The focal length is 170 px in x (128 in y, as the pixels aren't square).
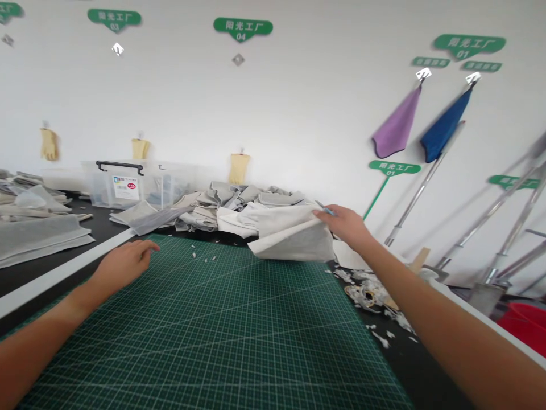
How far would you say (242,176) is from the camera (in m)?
1.235

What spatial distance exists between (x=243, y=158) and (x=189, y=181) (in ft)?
1.425

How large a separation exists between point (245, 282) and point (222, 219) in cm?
33.6

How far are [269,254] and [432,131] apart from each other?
1.392 m

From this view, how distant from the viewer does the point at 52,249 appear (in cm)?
37.4

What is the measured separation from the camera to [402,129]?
3.904 ft

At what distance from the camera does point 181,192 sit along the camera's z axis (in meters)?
0.998

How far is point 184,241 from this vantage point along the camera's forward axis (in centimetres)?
56.1

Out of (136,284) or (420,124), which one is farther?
(420,124)

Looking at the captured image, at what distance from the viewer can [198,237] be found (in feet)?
2.239

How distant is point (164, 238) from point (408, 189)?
5.432 ft

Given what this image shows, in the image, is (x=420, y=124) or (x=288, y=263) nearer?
(x=288, y=263)

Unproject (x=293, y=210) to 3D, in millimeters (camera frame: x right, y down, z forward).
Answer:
(48, 17, 465)

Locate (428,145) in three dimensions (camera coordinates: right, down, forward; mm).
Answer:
(917, -477, 1262)

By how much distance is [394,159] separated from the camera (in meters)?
1.339

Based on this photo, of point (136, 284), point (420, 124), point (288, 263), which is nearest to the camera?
point (136, 284)

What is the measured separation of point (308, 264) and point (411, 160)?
126.7cm

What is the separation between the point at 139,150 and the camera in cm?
113.7

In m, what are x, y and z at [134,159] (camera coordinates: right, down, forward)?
(-1.071, -0.469, 1.165)

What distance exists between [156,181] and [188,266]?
76.5 centimetres

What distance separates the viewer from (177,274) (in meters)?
0.411

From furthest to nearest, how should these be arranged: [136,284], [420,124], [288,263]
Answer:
1. [420,124]
2. [288,263]
3. [136,284]

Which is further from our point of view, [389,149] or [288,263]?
[389,149]
